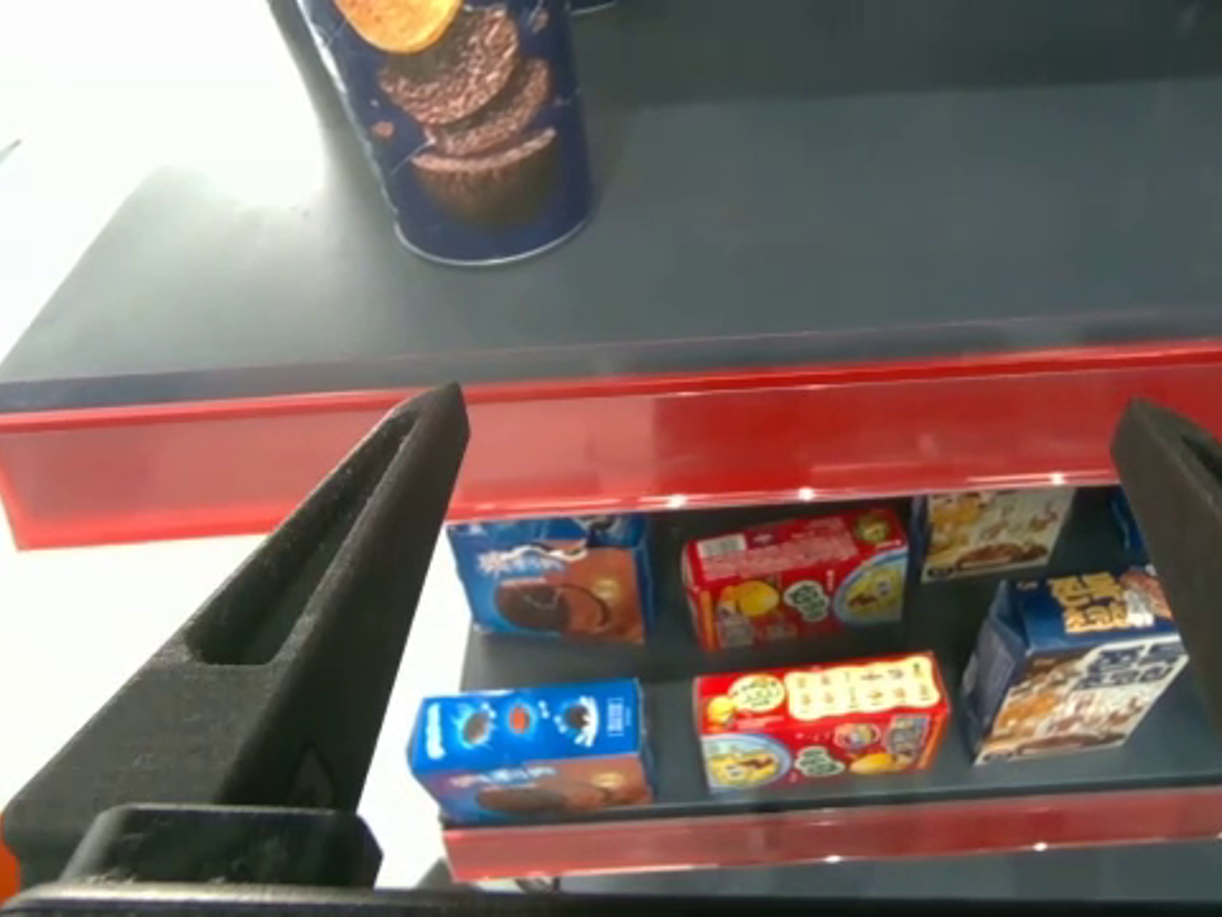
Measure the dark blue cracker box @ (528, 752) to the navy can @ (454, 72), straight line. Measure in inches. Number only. 14.5
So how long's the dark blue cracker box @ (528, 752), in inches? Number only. 5.2
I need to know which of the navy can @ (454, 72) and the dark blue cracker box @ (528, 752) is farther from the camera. dark blue cracker box
